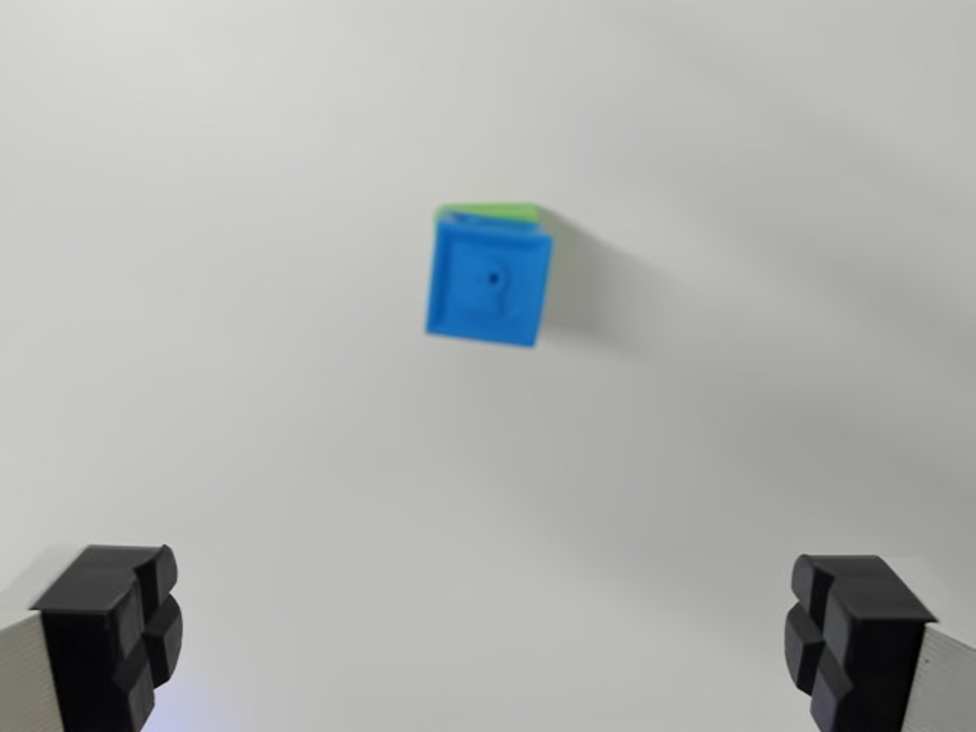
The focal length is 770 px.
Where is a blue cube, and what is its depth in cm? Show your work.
Pixel: (490, 278)
Edge pixels: (434, 270), (544, 285)
Size in the image = sqrt((544 - 434)^2 + (285 - 270)^2) = 111 px
Physical size ≈ 5.2 cm
Depth = focal length * physical size / size in the image = 770 * 5.2 / 111 = 36.1 cm
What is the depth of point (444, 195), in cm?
44.4
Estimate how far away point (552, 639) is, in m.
0.52
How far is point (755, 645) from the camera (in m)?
0.52
